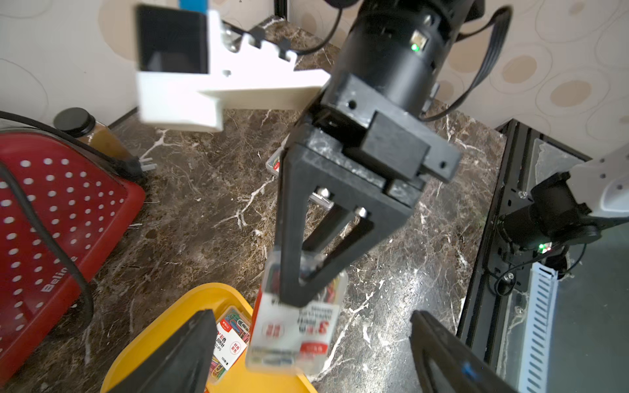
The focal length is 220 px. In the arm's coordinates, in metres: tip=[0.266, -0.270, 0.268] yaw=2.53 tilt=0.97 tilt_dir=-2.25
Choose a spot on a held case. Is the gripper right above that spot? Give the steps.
Held case: pixel (292, 333)
Where the gripper would land: (305, 321)
Error right in the image ~ -0.007 m
Error up in the image ~ -0.006 m
Image right, in the arm's axes = (cos(yaw), sin(yaw)) = (cos(2.53), sin(2.53)) = (-0.819, 0.574)
Image up, in the arm's axes = (-sin(yaw), cos(yaw)) = (-0.574, -0.819)
Move = error right * image right + error up * image up = -0.007 * (-0.819, 0.574) + (-0.006) * (-0.574, -0.819) = (0.009, 0.001) m
New position = tip + move = (0.266, -0.270) + (0.009, 0.001) = (0.275, -0.269) m
Length of the move = sqrt(0.009**2 + 0.001**2) = 0.009 m
Lined up (within 0.02 m)? 0.009 < 0.02, so yes
